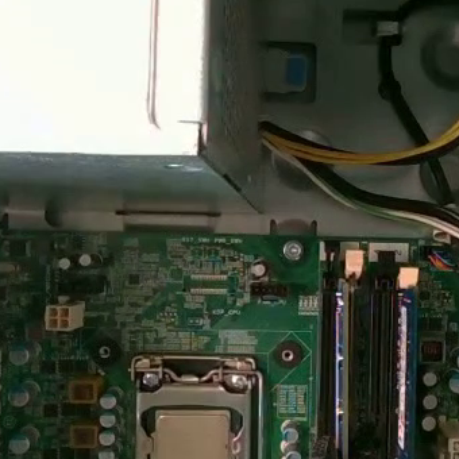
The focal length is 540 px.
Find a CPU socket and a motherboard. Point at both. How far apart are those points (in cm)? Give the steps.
CPU socket: pixel (199, 401), depth ~ 21.6 cm
Motherboard: pixel (83, 385), depth ~ 21.5 cm
Gap across the image ~ 4.7 cm
Depth gap = 21.6 - 21.5 = 0.1 cm
Total distance = sqrt(gap across the image**2 + depth gap**2) = sqrt(4.7**2 + 0.1**2) = 4.7 cm
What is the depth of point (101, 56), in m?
0.08
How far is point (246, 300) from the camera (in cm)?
22.1
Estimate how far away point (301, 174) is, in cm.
22.9
